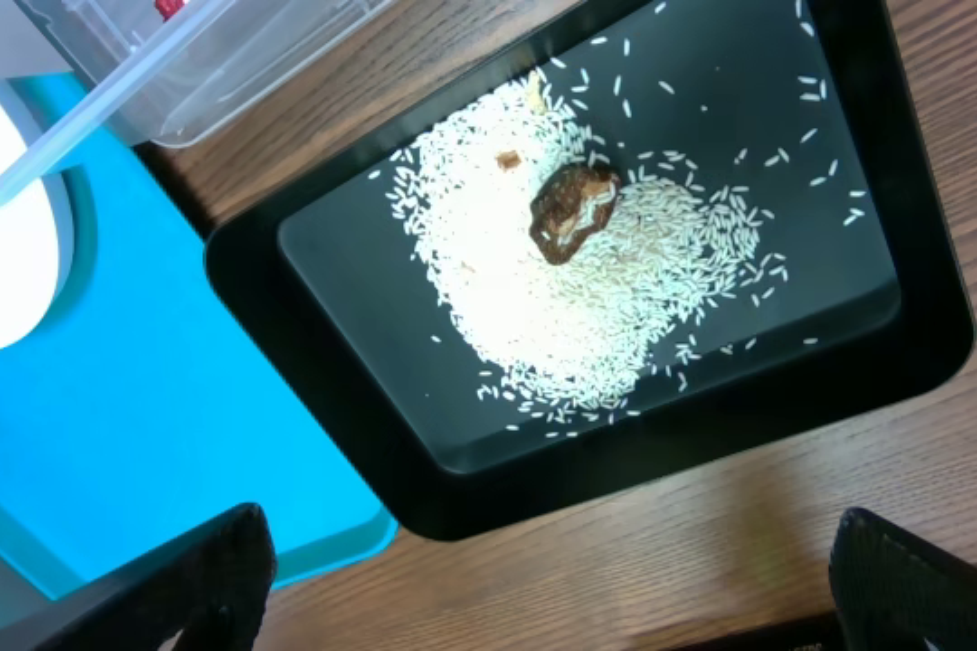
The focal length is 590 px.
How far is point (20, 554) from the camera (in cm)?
40.3
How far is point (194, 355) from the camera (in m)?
0.318
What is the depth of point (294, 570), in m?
0.376
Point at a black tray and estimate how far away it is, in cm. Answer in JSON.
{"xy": [310, 268], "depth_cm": 28.3}
